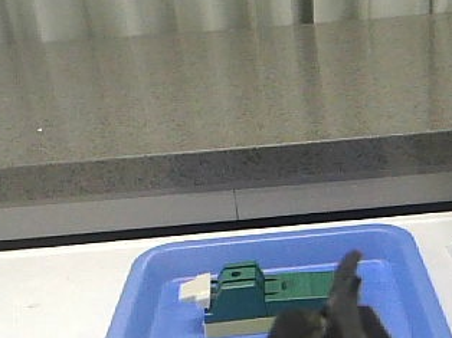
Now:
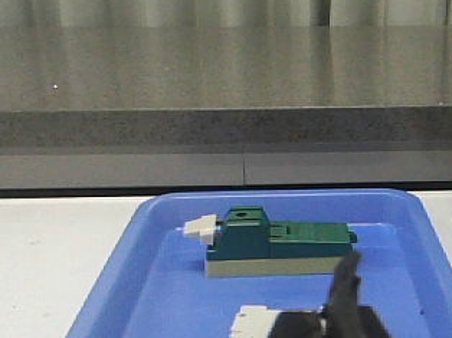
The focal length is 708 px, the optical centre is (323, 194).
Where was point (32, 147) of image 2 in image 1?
[22, 200]
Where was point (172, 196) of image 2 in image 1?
[165, 245]
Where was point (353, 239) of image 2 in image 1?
hidden
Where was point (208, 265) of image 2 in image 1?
[206, 327]
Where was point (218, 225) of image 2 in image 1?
[213, 284]
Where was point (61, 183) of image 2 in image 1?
[54, 232]
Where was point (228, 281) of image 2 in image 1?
out of view
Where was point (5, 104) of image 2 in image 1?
out of view
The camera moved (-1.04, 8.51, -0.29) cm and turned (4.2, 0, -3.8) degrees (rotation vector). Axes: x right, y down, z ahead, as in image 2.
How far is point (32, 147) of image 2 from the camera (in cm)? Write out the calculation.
Same point in image 1: (22, 200)
Lens distortion: small
Without the rotation = (22, 200) rotated by (-4.2, 0, 3.8) degrees = (20, 232)
Shift in y = 232 − 147 = 85 px
Pixels from centre = 232 − 194 = 38 px
Depth = (focal length × move down − pixels from centre × move ahead) / shift = (708 × 8.51 − 38 × (-0.29)) / 85 = (6025.08 − (-11.02)) / 85 = 6036.1 / 85 = 71.0 cm
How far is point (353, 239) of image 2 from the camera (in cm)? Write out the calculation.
Same point in image 1: hidden, so can't triangulate
Depth by eye ≈ 58.8 cm
